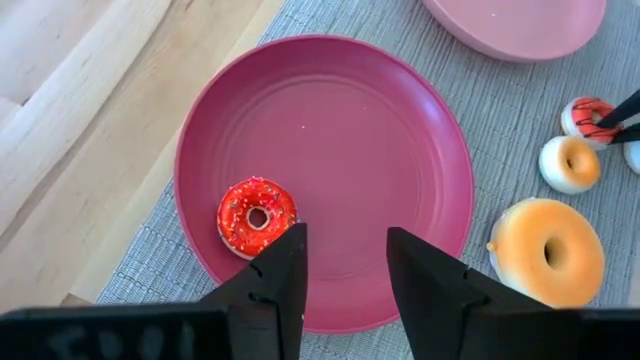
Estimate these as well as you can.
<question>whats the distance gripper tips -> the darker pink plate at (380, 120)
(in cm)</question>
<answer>around 17.2 cm</answer>
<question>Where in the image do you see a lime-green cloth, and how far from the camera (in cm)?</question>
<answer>I don't see any lime-green cloth in this image.</answer>
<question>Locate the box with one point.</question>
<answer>No box in view, so I can't say.</answer>
